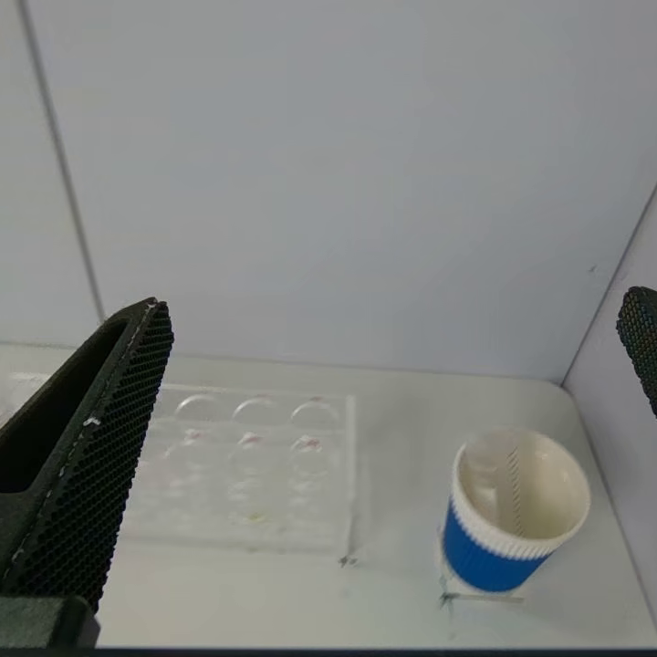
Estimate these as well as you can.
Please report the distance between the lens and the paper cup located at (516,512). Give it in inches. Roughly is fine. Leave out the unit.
14
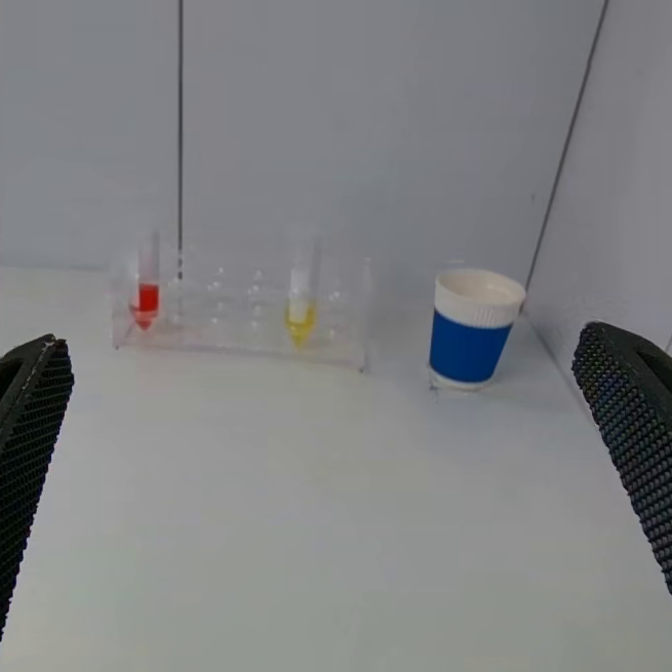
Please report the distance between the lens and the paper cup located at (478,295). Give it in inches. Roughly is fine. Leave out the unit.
24
